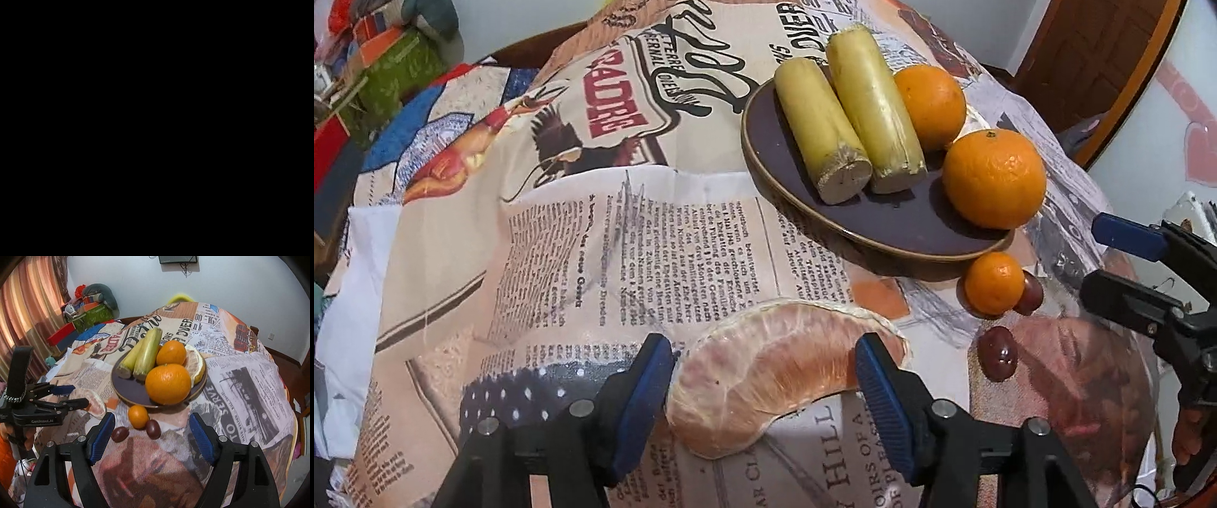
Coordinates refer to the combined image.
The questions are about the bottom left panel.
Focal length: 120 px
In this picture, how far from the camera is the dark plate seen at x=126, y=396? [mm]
approximately 199 millimeters

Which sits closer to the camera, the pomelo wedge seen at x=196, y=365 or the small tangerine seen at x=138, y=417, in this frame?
the small tangerine

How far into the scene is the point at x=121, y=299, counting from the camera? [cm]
approximately 129.0 centimeters

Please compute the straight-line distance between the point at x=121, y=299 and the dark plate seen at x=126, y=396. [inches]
approximately 64.4 inches

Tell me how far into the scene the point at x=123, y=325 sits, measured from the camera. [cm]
approximately 89.7 centimeters

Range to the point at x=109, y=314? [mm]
approximately 1430 millimeters

